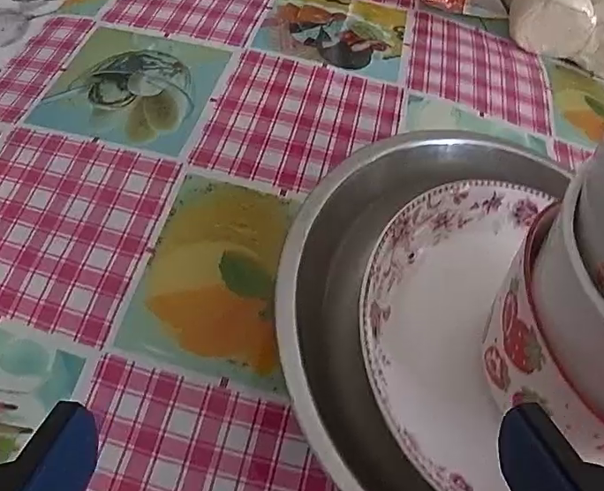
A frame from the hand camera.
Along the optical axis, point (188, 71) is offset behind point (197, 471) by 0.145 m.
The depth of point (190, 85) is 0.360 m.
Point (357, 330) lies at roughly 0.203 m from the camera.
